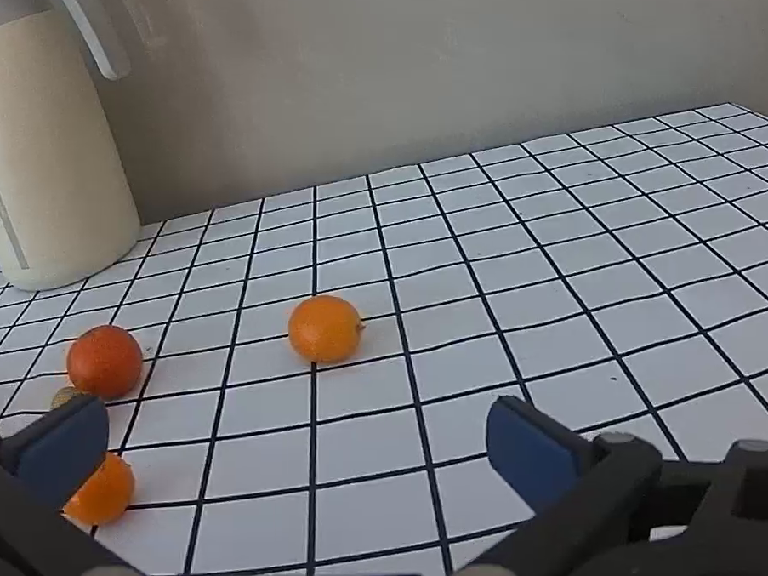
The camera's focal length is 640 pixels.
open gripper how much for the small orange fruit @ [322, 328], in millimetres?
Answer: About 36 mm across.
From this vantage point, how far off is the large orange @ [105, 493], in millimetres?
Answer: Maybe 235 mm.
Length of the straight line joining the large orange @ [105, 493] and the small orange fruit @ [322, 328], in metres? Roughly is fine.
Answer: Straight line: 0.13 m.
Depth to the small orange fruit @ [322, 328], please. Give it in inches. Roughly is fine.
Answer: Its depth is about 12 in.
